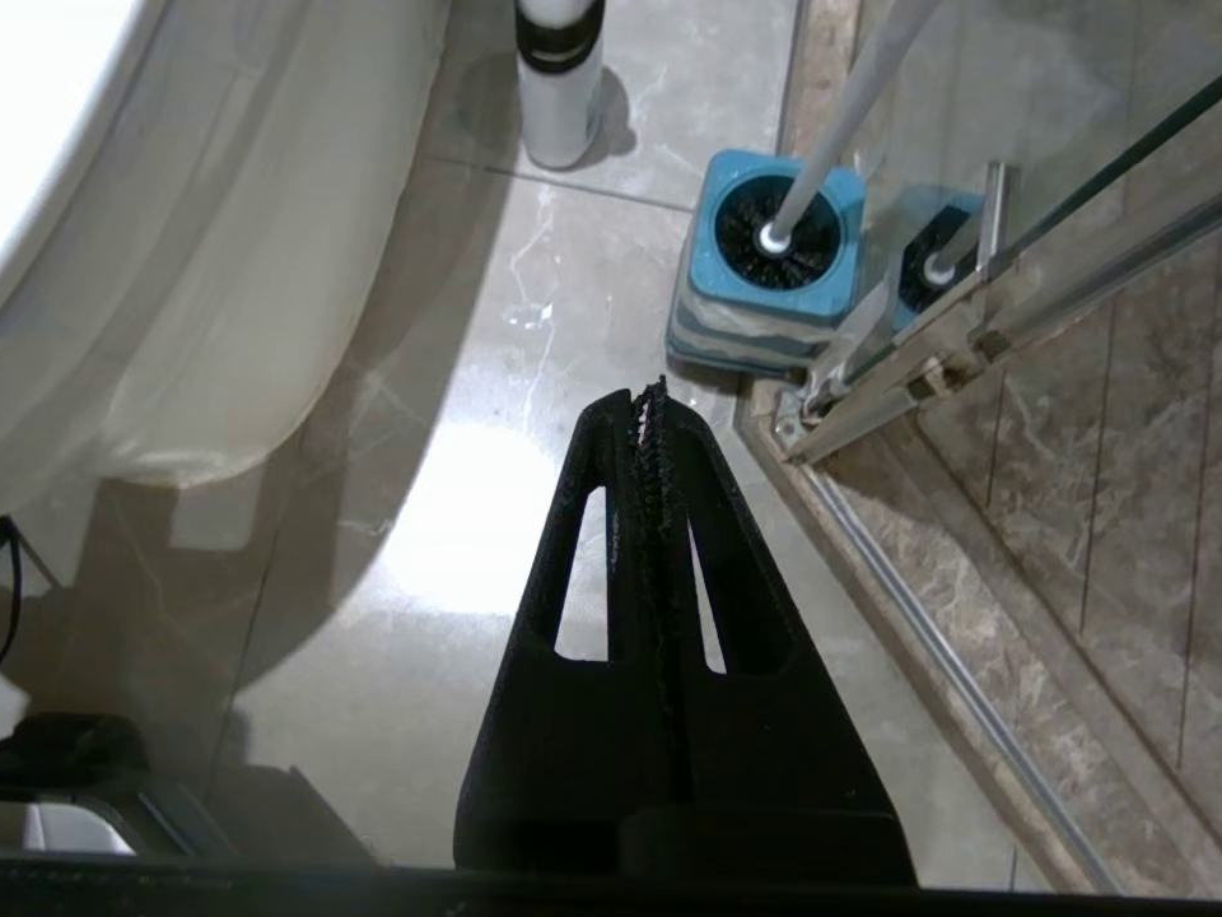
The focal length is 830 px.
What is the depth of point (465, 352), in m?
0.645
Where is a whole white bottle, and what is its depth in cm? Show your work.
Position in the image: (573, 97)
Edges: (519, 84), (598, 84)
Size in pixels = 598 − 519 = 79 px
Physical size ≈ 5.5 cm
Distance from the camera = focal length × physical size / size in pixels = 830 × 5.5 / 79 = 57.8 cm
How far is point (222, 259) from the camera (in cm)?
41.6
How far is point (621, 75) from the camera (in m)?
0.683
